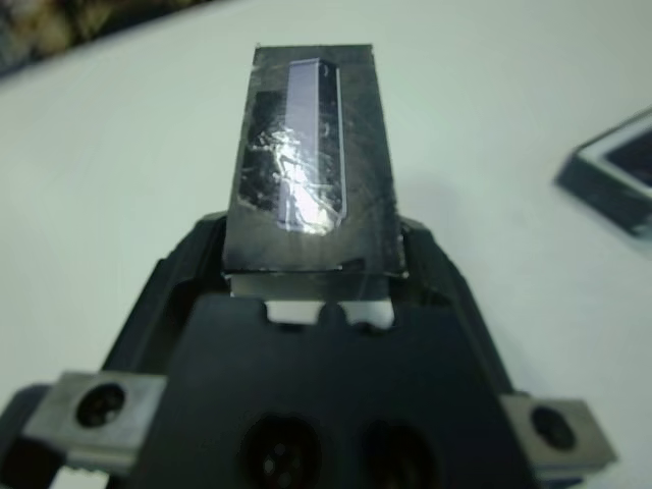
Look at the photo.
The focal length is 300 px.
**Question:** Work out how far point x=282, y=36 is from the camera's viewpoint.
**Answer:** approx. 37 cm

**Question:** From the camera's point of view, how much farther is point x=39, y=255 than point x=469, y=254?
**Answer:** approx. 6 cm

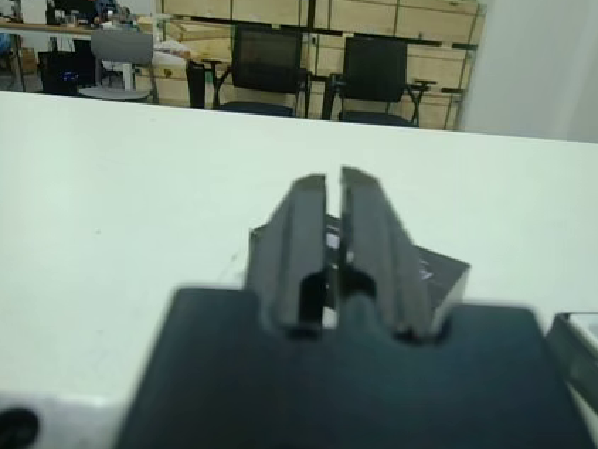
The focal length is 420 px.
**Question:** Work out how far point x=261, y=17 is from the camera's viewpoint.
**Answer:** approx. 249 cm

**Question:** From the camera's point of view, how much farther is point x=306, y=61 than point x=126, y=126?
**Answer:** approx. 197 cm

